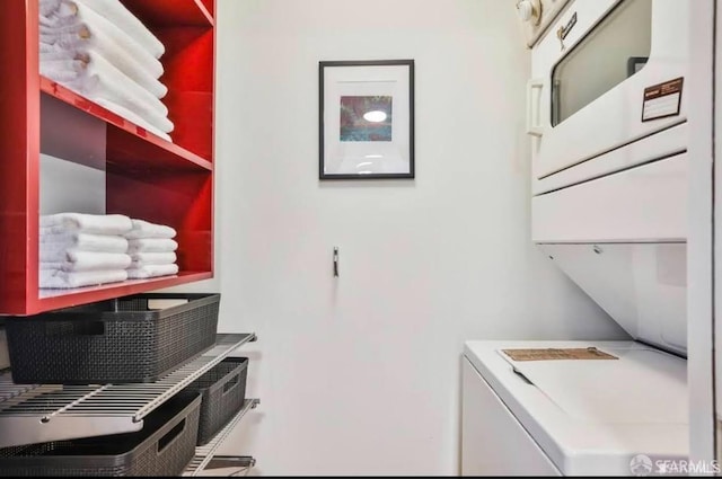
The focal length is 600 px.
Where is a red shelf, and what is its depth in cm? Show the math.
Position in the image: (111, 290)
Endpoints: (29, 308), (212, 274)
Apparent span = √((212 − 29)² + (308 − 274)²) = 186 px
Actual span ≈ 34.9 cm
Distance = focal length × actual span / apparent span = 600 × 34.9 / 186 = 112.6 cm
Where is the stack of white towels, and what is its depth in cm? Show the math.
Position in the image: (102, 249)
Endpoints: (38, 250), (176, 248)
Apparent span = √((176 − 38)² + (250 − 248)²) = 138 px
Actual span ≈ 28.0 cm
Distance = focal length × actual span / apparent span = 600 × 28.0 / 138 = 121.7 cm
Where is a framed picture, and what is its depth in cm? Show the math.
Position in the image: (366, 120)
Endpoints: (363, 178), (368, 61)
Apparent span = √((368 − 363)² + (178 − 61)²) = 117 px
Actual span ≈ 40.4 cm
Distance = focal length × actual span / apparent span = 600 × 40.4 / 117 = 207.2 cm
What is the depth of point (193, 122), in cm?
174.7
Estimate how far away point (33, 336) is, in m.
1.266
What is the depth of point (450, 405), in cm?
205.3
